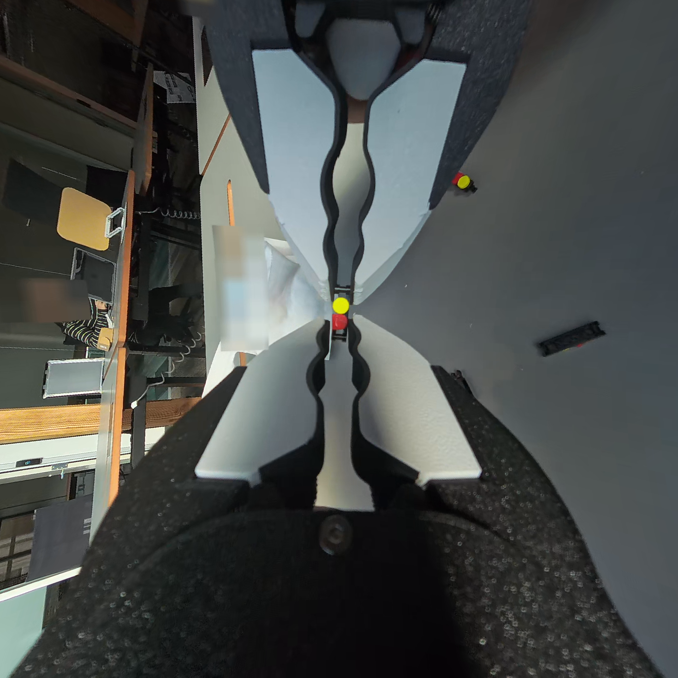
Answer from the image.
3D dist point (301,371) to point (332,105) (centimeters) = 8.7
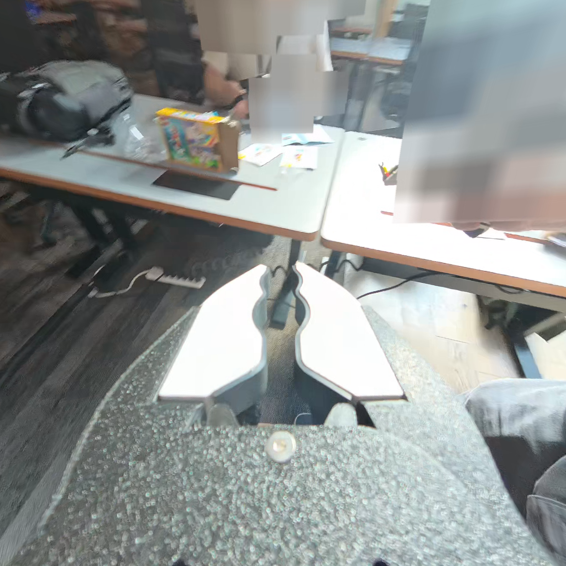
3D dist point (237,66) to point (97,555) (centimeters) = 142.8
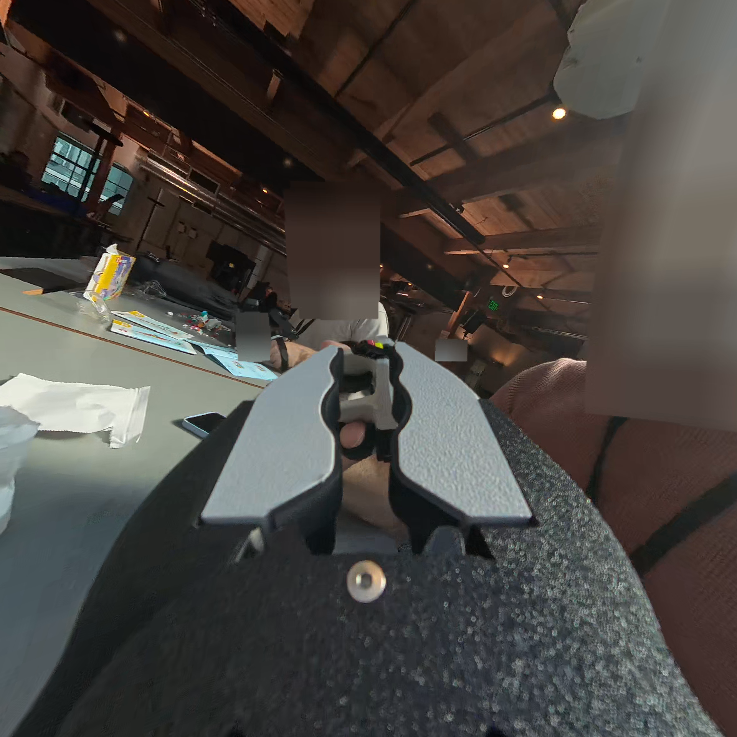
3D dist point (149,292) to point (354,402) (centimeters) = 138.0
